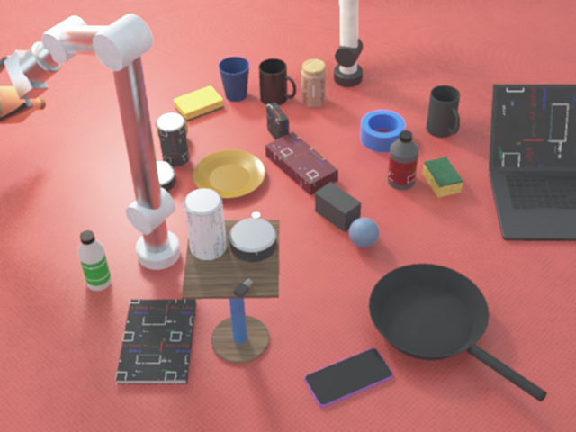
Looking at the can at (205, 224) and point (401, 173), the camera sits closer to the can at (205, 224).
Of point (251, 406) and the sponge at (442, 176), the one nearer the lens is point (251, 406).
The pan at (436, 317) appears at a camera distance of 1.72 m.
